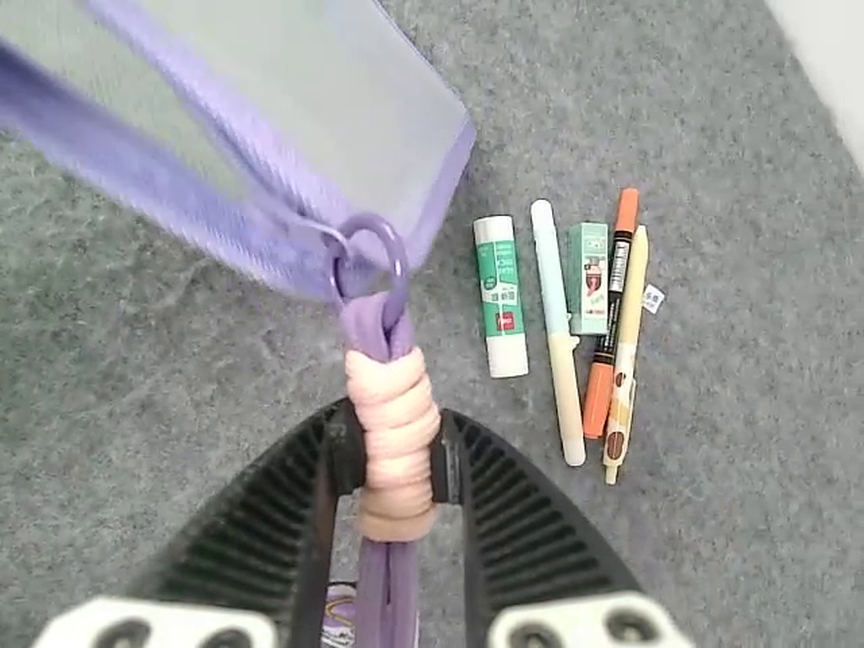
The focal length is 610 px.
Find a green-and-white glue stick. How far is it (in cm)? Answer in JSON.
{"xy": [500, 296], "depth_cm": 30.5}
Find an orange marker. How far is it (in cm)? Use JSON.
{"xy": [610, 317], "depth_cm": 33.2}
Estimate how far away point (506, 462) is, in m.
0.110
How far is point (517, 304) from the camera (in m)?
0.307
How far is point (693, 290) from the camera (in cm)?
36.0
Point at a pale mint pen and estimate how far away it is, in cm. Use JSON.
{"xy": [556, 332], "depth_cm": 32.2}
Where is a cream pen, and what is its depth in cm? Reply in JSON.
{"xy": [624, 357], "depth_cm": 33.5}
